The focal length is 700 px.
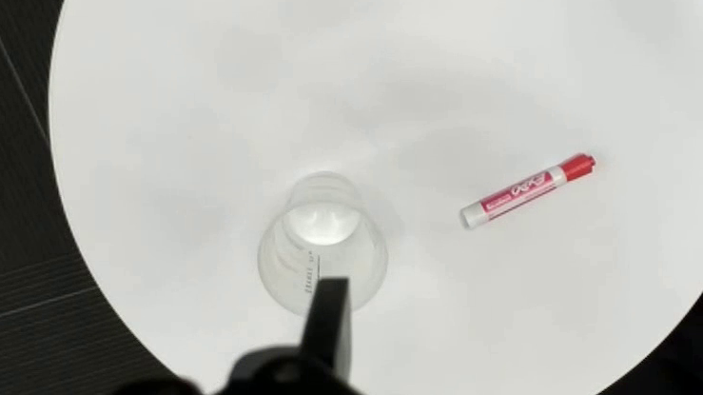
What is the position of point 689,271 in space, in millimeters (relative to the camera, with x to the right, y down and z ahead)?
(315, 69, 627)

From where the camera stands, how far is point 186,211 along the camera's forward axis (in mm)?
595

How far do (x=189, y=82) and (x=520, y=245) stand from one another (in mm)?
311

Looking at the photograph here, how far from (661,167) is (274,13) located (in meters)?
0.352

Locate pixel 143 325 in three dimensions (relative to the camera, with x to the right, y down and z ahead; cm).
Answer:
(-18.3, 11.4, 62.9)

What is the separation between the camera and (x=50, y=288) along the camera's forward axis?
1.393 metres

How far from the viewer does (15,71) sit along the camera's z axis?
1265 mm

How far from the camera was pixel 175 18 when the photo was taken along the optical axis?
544mm

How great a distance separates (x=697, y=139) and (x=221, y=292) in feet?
1.430

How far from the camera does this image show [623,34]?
1.830 ft

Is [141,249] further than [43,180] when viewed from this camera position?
No

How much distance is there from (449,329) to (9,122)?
983 mm

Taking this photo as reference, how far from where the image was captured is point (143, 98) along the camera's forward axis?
0.564m

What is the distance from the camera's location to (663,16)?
1.811 ft

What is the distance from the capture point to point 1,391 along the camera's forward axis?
4.780ft

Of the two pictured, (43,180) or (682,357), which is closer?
(682,357)

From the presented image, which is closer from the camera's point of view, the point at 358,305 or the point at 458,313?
the point at 358,305
